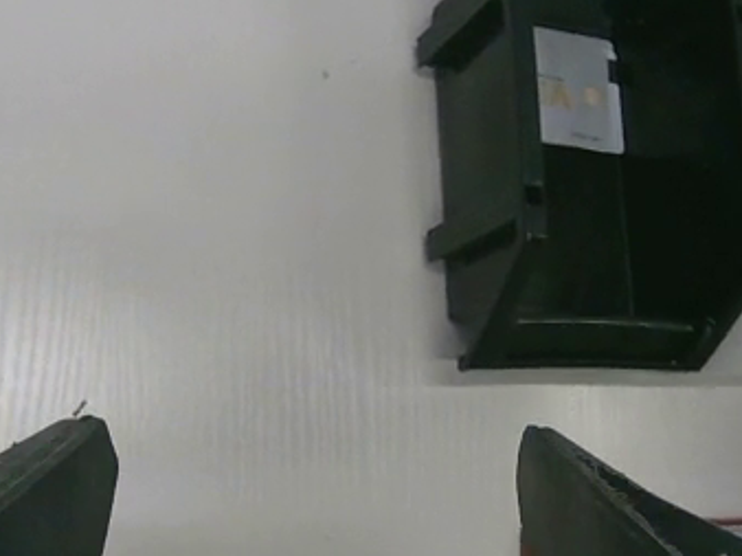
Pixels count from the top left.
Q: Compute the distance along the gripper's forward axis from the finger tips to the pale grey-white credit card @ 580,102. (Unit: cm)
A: The pale grey-white credit card @ 580,102 is 26.9 cm ahead.
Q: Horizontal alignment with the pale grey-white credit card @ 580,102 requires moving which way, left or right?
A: It's right for the pale grey-white credit card @ 580,102.
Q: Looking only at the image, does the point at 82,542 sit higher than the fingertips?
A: No.
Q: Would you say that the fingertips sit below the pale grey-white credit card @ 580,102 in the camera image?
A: Yes.
